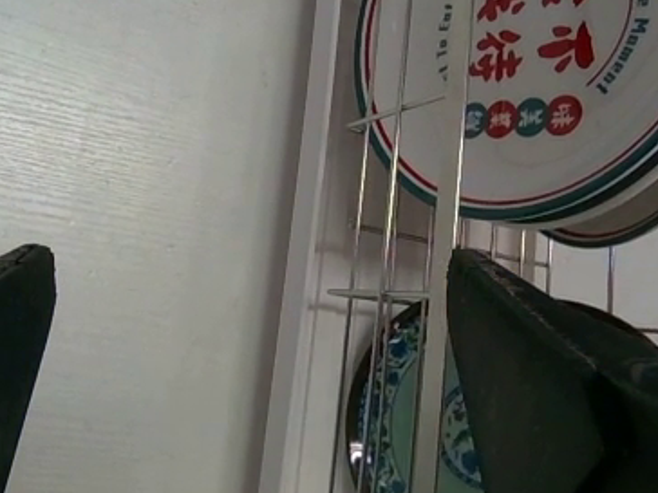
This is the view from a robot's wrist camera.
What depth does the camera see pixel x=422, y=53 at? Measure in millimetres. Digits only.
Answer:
363
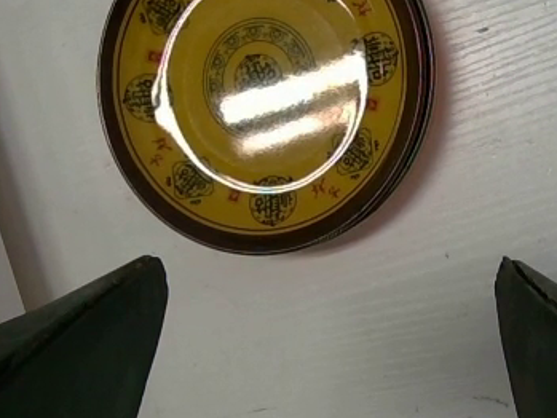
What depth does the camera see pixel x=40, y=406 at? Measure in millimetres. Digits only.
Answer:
97
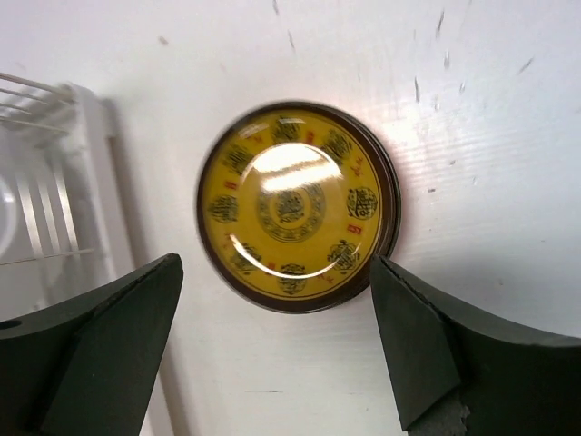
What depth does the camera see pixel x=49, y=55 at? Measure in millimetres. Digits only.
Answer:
381
